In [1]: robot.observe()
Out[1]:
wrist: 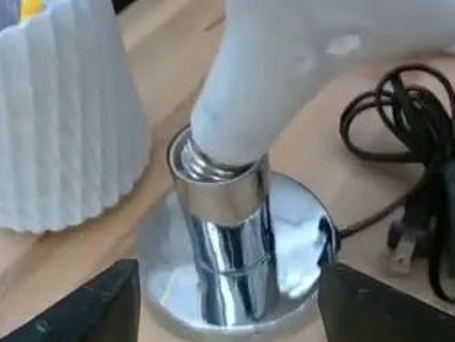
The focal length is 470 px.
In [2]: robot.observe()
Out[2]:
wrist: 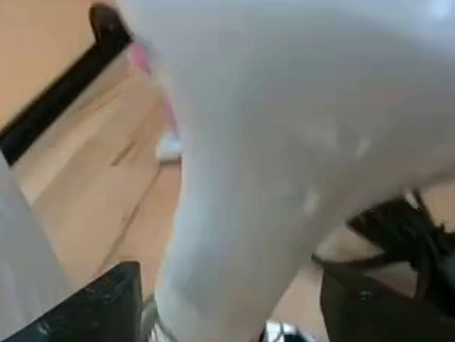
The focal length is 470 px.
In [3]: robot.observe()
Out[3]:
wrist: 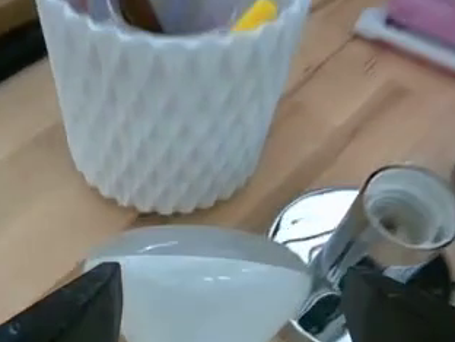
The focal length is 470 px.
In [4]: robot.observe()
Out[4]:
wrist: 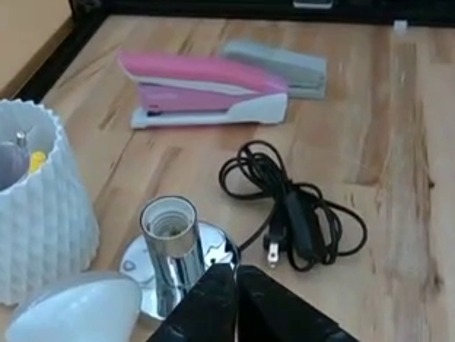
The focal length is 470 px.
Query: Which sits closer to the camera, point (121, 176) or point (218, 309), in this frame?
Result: point (218, 309)
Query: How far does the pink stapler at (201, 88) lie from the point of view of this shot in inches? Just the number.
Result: 19.2
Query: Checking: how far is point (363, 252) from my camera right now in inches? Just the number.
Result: 15.6
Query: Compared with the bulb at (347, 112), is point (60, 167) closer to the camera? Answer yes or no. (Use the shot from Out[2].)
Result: No
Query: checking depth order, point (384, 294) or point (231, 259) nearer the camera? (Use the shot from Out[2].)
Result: point (384, 294)
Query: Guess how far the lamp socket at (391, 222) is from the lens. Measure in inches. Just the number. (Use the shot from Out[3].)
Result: 8.2
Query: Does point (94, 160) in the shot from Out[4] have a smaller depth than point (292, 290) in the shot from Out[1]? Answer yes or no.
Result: No
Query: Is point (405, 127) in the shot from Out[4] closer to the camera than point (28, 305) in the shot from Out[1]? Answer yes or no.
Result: No
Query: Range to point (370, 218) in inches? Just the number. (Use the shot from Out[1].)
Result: 9.8
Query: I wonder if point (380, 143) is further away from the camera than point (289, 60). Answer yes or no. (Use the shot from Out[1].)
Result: Yes
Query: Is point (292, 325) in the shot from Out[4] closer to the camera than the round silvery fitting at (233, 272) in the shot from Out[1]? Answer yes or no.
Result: Yes
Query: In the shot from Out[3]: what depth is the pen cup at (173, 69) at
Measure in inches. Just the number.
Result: 6.9
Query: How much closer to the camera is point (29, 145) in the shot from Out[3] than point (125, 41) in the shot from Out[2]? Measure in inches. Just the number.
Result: 11.5
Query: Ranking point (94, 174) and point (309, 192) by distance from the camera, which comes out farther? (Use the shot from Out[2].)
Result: point (94, 174)
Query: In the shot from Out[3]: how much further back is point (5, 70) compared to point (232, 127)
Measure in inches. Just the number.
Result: 3.8
